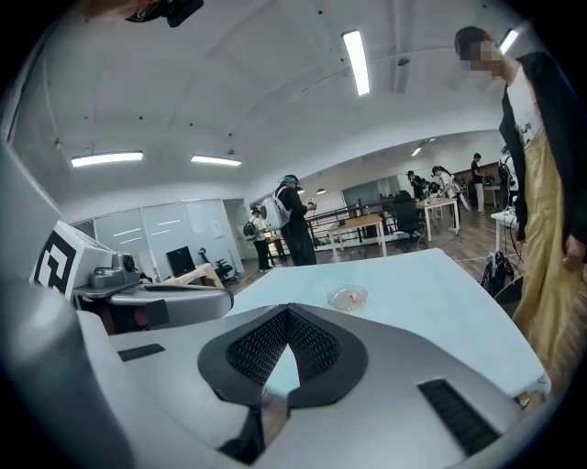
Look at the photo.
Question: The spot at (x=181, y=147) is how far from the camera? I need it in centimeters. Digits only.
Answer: 234.9

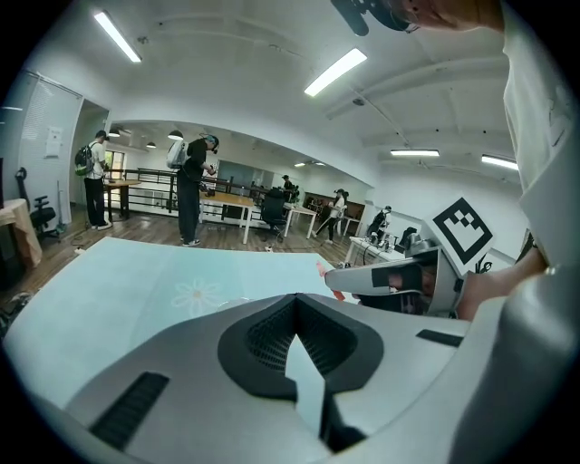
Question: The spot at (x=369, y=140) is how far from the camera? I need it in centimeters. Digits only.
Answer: 329.5

